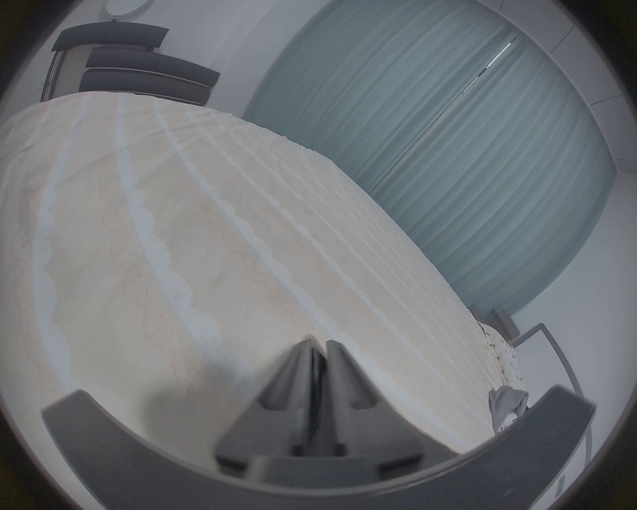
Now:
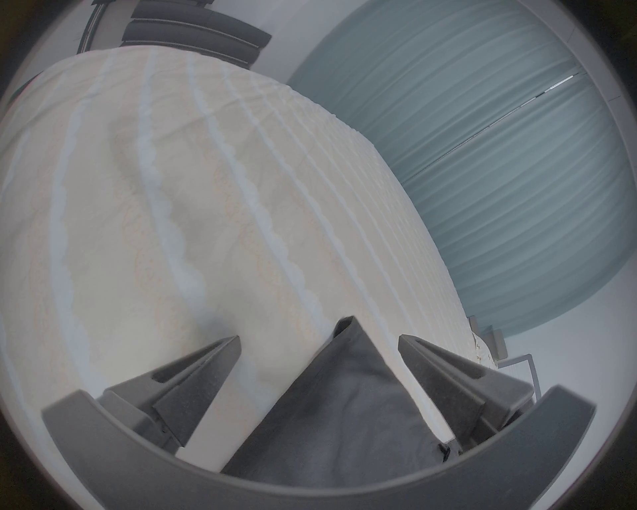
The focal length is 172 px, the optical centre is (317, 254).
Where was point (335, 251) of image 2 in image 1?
[276, 280]
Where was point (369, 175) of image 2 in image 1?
[328, 187]
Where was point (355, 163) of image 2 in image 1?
[309, 177]
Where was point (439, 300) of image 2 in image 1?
[436, 302]
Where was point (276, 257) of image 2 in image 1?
[170, 306]
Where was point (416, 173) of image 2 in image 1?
[381, 179]
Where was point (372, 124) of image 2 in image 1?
[329, 141]
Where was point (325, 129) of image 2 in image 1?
[273, 148]
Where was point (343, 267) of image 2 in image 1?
[292, 300]
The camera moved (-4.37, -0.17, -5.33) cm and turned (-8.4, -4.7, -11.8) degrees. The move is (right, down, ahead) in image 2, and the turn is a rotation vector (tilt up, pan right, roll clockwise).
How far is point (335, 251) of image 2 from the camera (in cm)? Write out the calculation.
Match in image 1: (276, 280)
Lens distortion: small
Without the rotation = (276, 280) rotated by (8.4, 4.7, 11.8) degrees = (289, 247)
Parallax in x = 289 - 335 = -46 px
Pixels from centre = 289 - 317 = -28 px
Depth = (focal length * move right - pixels from centre * move ahead) / parallax = (172 * (-4.37) - (-28) * (-5.33)) / (-46) = (-751.64 - 149.24) / (-46) = -900.88 / (-46) = 19.6 cm
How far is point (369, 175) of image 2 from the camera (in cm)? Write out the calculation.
Match in image 1: (328, 187)
Lens distortion: too large to triangulate
Depth by eye: about 47.0 cm
